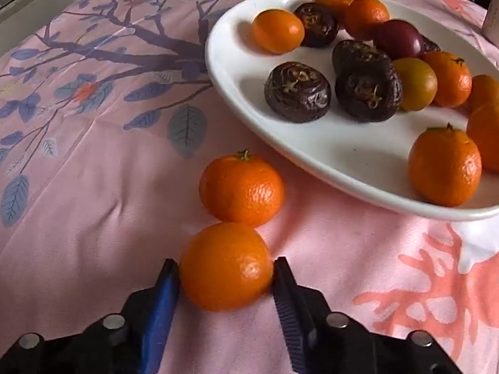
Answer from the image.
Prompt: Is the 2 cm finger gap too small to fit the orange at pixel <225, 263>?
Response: Yep

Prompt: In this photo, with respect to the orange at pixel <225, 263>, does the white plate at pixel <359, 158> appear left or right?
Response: Right

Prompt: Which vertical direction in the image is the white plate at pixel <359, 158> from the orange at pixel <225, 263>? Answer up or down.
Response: Up

